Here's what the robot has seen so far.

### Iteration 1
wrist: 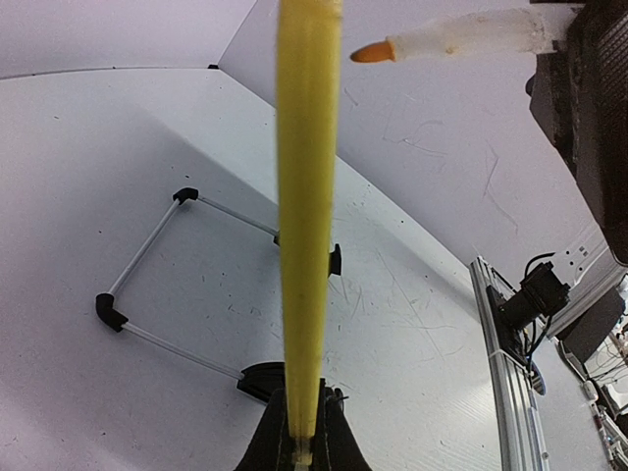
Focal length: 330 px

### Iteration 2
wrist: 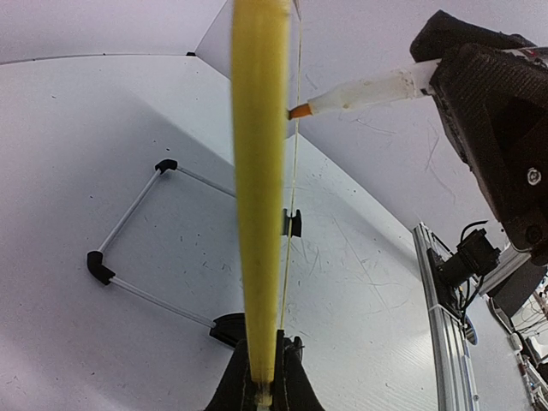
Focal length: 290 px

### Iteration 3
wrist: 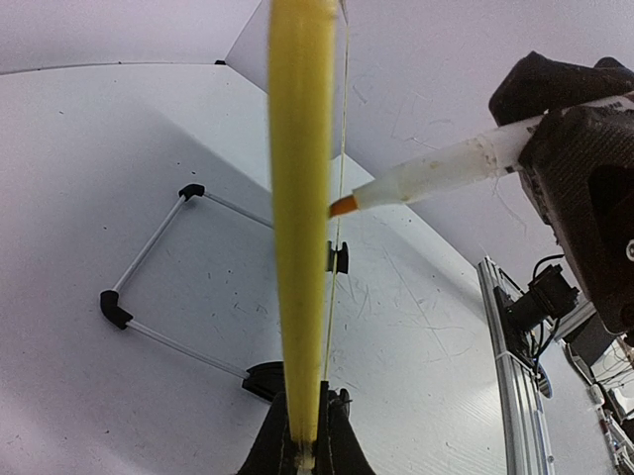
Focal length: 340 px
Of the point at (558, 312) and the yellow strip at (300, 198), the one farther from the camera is the point at (558, 312).
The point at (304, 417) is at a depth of 6 centimeters.
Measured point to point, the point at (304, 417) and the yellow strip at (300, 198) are 5 centimeters apart.
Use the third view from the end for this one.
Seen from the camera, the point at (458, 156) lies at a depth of 63 centimeters.
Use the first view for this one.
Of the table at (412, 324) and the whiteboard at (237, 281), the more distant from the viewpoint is the table.
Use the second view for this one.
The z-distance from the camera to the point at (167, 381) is 15 centimeters.
